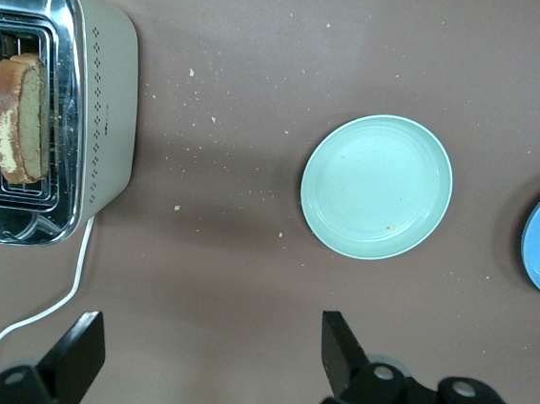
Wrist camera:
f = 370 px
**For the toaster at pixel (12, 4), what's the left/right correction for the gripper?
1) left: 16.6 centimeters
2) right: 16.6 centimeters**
1) left: 16.6 centimeters

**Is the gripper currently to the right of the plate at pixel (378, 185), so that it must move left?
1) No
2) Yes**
1) No

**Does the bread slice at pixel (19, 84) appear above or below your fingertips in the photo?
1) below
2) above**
2) above

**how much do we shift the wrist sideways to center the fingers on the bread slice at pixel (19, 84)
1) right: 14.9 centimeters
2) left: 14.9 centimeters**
2) left: 14.9 centimeters

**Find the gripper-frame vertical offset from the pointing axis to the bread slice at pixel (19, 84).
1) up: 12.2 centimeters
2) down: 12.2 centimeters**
1) up: 12.2 centimeters

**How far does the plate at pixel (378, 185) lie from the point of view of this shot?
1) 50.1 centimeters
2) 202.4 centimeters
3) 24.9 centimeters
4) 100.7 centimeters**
1) 50.1 centimeters

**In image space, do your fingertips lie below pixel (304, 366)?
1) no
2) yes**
1) no

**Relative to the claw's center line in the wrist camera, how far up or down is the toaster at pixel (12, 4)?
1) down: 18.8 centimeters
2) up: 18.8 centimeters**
2) up: 18.8 centimeters

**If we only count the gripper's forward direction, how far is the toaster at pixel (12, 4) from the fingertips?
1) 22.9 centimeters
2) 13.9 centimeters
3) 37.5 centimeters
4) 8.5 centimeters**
2) 13.9 centimeters

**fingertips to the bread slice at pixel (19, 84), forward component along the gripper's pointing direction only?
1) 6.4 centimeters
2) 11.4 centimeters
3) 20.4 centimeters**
2) 11.4 centimeters

